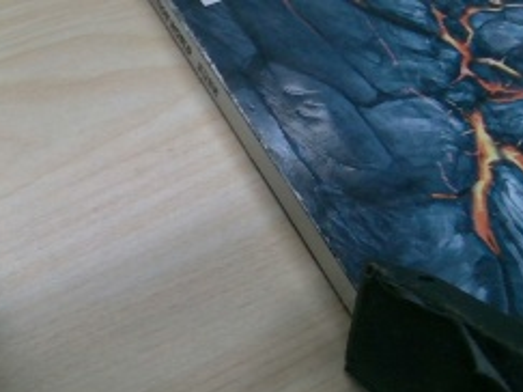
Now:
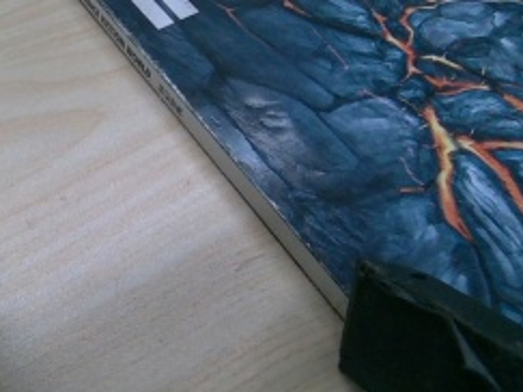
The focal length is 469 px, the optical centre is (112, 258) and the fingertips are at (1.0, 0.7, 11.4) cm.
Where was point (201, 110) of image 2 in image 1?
[237, 93]
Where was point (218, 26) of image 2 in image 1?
[266, 7]
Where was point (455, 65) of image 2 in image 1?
[513, 72]
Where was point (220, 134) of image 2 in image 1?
[254, 119]
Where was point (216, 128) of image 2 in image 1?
[250, 112]
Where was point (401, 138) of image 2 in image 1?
[441, 142]
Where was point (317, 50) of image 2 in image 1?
[367, 42]
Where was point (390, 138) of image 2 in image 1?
[430, 141]
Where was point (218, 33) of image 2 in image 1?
[266, 14]
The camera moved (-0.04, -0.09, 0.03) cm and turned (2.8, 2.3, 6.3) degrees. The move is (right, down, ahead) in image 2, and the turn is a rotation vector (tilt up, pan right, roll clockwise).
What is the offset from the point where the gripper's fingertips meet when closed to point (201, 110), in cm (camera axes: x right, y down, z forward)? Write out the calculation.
In image 1: (237, 93)
Lens distortion: small
Corrected for the turn = (237, 93) rotated by (-2.8, -2.3, -6.3) degrees = (198, 108)
Shift in x = 198 - 201 = -3 px, too small to triangulate
Estimated depth: about 12.7 cm
Right of the camera = (x - centre x) * depth / focal length = (201 - 112) * 12.7 / 469 = 2.4 cm
Down from the camera = (y - centre y) * depth / focal length = (110 - 258) * 12.7 / 469 = -4.0 cm
Offset = (right, down, depth) - fingertips = (2.4, -4.0, 12.7) - (1.0, 0.7, 11.4) = (1.4, -4.7, 1.3) cm
Is that point where the fingertips would close? no
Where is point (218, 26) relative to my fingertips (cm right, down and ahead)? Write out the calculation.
In image 1: (266, 7)
Lens distortion: small
Corrected for the turn = (266, 7) rotated by (-2.8, -2.3, -6.3) degrees = (216, 25)
Shift in x = 216 - 218 = -2 px, too small to triangulate
Estimated depth: about 14.2 cm
Right of the camera = (x - centre x) * depth / focal length = (218 - 112) * 14.2 / 469 = 3.2 cm
Down from the camera = (y - centre y) * depth / focal length = (26 - 258) * 14.2 / 469 = -7.0 cm
Offset = (right, down, depth) - fingertips = (3.2, -7.0, 14.2) - (1.0, 0.7, 11.4) = (2.2, -7.7, 2.8) cm
Is that point where the fingertips would close? no
